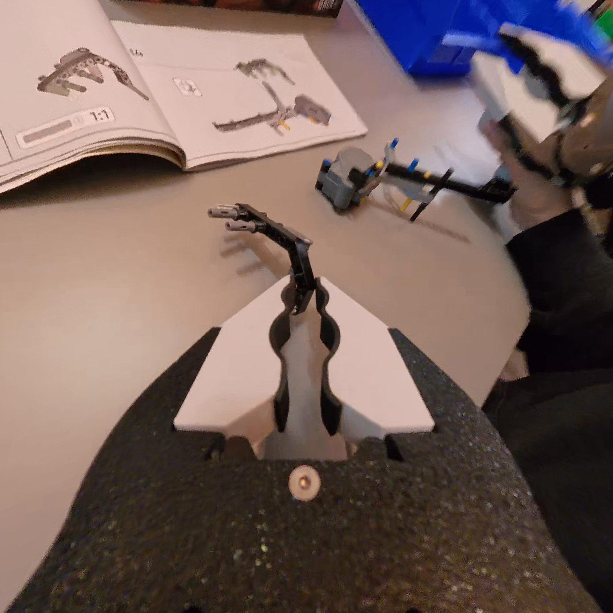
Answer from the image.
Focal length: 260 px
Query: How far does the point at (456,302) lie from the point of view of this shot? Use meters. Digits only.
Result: 0.248
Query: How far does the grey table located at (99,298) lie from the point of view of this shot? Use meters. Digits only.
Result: 0.135
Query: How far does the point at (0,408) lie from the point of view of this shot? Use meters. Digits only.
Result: 0.109
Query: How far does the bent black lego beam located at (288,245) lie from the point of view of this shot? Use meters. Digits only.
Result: 0.146
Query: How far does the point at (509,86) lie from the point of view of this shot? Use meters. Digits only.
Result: 0.231
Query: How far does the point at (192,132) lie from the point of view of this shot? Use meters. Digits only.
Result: 0.182
